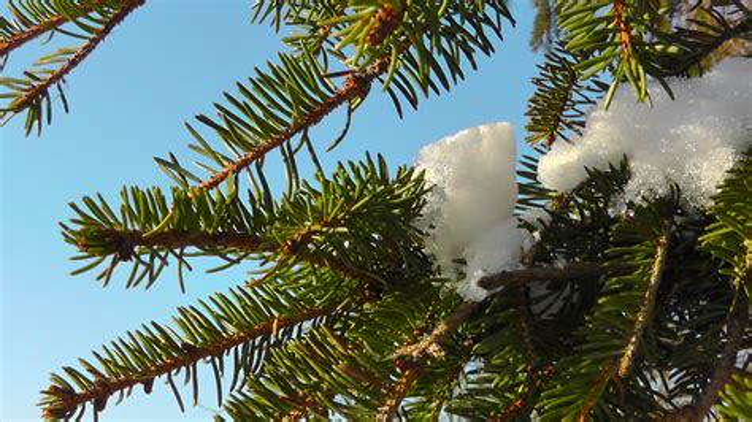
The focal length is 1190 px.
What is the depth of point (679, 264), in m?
0.466
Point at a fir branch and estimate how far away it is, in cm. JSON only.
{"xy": [303, 122], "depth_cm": 47.2}
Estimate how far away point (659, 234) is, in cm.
45.5
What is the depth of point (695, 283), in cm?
46.1
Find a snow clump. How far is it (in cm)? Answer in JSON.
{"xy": [473, 205], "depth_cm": 49.5}
